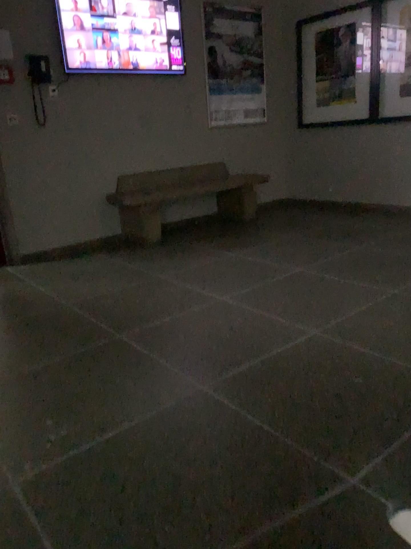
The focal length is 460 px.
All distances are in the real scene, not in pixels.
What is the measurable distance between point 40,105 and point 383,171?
3281 millimetres

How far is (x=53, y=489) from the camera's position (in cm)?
130

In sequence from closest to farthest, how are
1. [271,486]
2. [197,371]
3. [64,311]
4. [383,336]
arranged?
[271,486] < [197,371] < [383,336] < [64,311]

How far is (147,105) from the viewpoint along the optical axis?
14.4ft

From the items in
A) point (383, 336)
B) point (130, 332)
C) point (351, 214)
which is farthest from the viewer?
point (351, 214)

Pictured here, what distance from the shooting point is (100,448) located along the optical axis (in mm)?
1461

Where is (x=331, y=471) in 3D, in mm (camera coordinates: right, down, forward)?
(355, 566, 1270)

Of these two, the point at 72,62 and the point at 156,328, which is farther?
the point at 72,62

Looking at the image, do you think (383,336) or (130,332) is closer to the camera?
(383,336)

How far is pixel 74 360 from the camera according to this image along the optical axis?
207 centimetres

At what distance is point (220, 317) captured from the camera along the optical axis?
242 centimetres

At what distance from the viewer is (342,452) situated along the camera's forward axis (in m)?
1.37

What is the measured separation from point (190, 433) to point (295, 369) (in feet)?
1.86

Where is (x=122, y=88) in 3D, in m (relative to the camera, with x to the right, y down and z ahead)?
(-0.76, -1.65, 4.18)

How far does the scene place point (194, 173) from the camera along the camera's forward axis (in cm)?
465

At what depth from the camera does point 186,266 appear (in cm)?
337

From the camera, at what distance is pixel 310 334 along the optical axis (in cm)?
215

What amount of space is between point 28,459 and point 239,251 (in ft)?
8.14

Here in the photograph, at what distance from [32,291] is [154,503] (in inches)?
84.9

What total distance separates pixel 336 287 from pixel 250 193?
2.32m

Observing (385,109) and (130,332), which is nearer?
(130,332)

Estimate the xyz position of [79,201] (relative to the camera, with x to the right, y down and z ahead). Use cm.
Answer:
(-113, -60, 412)

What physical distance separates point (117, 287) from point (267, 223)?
7.00 ft
